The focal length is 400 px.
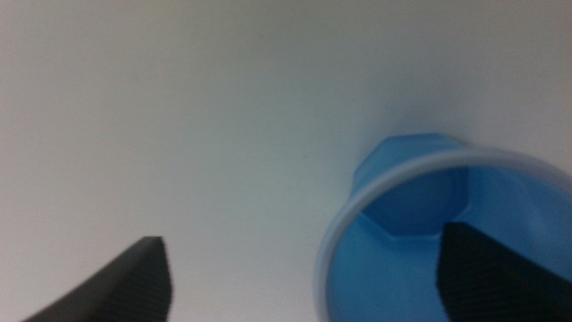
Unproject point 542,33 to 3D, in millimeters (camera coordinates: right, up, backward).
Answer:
(89, 46, -144)

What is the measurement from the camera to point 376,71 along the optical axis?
156 mm

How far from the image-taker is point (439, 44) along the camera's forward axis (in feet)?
0.492

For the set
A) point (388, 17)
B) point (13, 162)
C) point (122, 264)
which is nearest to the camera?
point (122, 264)

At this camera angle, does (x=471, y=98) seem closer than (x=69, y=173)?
Yes

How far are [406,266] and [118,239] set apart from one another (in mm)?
134

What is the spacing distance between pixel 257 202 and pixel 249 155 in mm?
22

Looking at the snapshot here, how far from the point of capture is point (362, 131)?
16.3 cm

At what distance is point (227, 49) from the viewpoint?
0.164m

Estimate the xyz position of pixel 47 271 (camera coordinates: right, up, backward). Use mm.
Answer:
(-123, -55, -206)

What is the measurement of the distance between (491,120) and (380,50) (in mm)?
50

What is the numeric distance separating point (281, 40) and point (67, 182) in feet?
0.399

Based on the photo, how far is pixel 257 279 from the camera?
19.0 centimetres

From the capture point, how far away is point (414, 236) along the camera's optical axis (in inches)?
6.75

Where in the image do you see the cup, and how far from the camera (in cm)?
[420, 210], 16.8 cm

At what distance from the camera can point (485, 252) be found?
0.096 metres

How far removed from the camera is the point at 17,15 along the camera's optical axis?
0.178m

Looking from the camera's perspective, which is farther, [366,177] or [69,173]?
[69,173]
